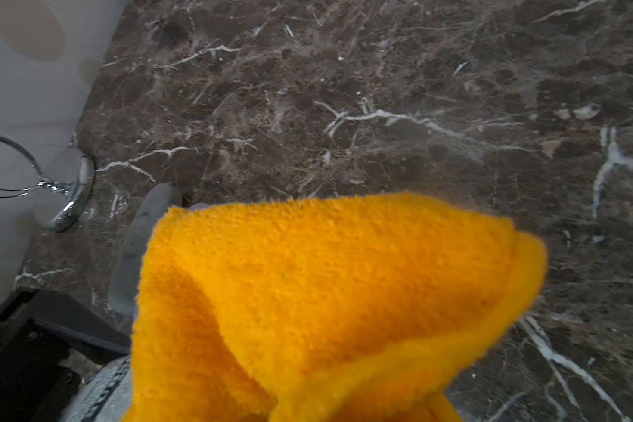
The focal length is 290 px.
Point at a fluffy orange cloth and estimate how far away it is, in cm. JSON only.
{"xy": [319, 311], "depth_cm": 7.4}
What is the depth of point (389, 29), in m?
0.329
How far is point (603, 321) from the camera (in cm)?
19.8
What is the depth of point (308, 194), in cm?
31.9
